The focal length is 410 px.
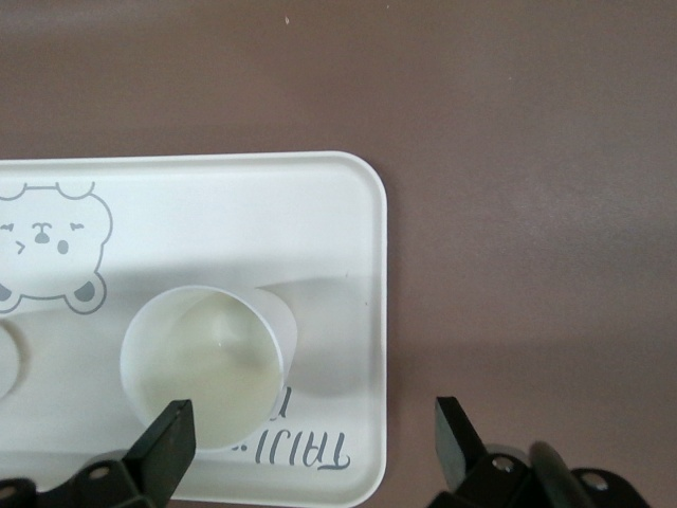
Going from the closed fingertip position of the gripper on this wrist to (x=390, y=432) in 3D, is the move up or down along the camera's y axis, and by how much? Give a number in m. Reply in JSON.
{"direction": "down", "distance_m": 0.053}

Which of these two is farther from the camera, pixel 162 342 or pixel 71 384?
pixel 71 384

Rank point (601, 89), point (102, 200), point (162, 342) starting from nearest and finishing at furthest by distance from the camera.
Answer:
point (162, 342), point (601, 89), point (102, 200)

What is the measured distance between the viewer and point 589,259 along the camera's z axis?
0.248m

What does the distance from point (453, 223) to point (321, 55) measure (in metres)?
0.137

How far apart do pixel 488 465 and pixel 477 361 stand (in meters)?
0.158

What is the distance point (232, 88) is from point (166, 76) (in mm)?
46

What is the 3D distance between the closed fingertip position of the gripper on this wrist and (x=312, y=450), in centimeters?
11.9

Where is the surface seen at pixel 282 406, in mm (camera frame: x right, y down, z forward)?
(-38, 98, 265)

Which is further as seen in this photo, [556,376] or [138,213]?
[138,213]

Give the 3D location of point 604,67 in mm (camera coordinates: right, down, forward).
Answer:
(160, -114, 246)

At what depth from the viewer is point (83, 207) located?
10.91 inches

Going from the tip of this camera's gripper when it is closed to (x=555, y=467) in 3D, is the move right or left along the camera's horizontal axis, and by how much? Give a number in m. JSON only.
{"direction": "right", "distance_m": 0.065}

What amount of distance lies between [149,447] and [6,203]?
0.851 ft

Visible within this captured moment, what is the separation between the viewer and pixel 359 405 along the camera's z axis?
26.0cm

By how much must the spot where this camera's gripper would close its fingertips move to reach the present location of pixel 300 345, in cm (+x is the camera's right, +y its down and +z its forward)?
(-1.5, -0.2, 10.0)

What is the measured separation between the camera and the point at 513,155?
0.252m

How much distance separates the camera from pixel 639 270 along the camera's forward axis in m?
0.245

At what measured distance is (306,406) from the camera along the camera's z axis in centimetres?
26.4

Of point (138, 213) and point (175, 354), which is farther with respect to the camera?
point (138, 213)

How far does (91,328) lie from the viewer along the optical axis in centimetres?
27.8

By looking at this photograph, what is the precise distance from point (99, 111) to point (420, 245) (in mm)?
233

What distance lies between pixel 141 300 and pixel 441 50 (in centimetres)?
25.4

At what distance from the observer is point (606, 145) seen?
24.6 cm

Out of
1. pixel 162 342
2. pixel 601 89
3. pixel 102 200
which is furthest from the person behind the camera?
pixel 102 200

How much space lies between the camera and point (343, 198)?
25.8 cm

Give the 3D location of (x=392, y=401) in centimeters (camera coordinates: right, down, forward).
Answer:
(3.3, 9.3, 26.0)
